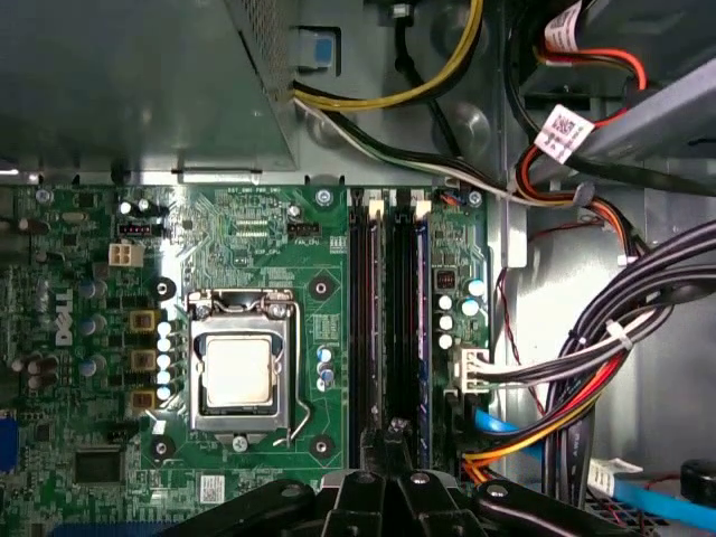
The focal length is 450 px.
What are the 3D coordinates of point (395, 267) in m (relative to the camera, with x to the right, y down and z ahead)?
(0.018, -0.003, 0.208)

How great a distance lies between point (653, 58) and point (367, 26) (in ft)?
0.44

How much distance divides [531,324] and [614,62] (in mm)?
129

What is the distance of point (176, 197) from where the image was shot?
8.36 inches

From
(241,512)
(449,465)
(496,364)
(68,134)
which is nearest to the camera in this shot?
(241,512)

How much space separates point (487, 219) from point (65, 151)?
0.636 feet

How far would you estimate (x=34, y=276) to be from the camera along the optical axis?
20.9cm

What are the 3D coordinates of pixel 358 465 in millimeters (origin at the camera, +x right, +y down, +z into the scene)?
(1, 91, 211)

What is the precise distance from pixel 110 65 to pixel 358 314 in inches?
5.42

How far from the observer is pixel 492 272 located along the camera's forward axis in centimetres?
22.5

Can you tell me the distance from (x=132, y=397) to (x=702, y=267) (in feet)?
0.77

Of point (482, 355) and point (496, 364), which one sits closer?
point (482, 355)

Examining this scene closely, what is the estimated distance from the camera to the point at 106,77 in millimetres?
121

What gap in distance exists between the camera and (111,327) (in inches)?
8.27

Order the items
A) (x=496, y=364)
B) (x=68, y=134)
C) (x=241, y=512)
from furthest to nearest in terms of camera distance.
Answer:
1. (x=496, y=364)
2. (x=68, y=134)
3. (x=241, y=512)

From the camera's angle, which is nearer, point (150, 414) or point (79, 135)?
point (79, 135)

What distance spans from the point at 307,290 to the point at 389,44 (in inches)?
5.29

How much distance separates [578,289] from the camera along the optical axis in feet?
0.77

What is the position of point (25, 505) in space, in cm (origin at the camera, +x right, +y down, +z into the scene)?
(-15.6, 10.8, 20.6)

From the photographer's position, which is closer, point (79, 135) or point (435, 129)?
point (79, 135)

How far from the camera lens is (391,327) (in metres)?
0.21

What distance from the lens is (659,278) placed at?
0.515 feet

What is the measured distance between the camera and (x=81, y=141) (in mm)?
176
